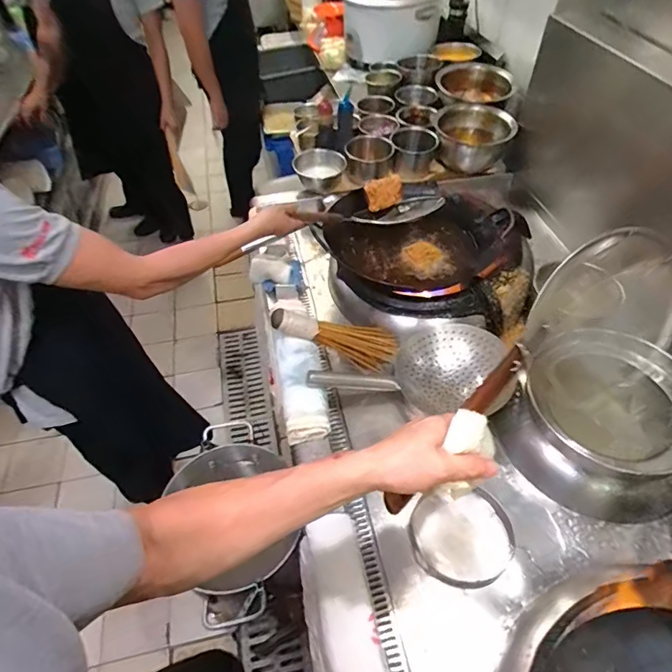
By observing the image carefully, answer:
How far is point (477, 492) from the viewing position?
2.956 ft

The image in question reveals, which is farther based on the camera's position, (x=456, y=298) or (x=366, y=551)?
(x=456, y=298)

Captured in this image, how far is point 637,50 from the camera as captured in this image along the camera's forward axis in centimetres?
137.5

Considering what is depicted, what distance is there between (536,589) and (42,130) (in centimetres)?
234.8

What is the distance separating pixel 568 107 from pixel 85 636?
222.3cm

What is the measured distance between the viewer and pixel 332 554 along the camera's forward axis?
736mm

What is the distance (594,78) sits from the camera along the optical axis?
1.430 m

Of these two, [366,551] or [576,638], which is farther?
[366,551]

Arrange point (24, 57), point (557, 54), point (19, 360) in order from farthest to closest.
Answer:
point (24, 57), point (557, 54), point (19, 360)

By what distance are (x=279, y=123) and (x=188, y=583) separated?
2166 mm

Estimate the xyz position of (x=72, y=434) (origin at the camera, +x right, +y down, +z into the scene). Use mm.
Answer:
(-605, 225, 1026)

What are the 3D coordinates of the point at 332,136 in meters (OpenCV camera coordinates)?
(-0.011, -0.663, 1.490)

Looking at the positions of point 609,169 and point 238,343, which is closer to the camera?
point 609,169

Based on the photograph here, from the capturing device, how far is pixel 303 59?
2.191 metres

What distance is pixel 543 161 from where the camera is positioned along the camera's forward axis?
5.390 feet

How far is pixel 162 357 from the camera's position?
2.023m

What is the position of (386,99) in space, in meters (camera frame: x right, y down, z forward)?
(0.180, -0.842, 1.594)

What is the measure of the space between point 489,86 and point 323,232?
0.988 metres

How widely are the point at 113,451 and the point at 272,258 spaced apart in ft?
2.048

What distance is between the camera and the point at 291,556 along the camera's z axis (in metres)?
0.888

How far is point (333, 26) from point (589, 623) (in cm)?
227.7

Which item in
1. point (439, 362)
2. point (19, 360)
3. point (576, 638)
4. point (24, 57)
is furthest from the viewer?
point (24, 57)

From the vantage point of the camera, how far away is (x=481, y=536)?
843 mm
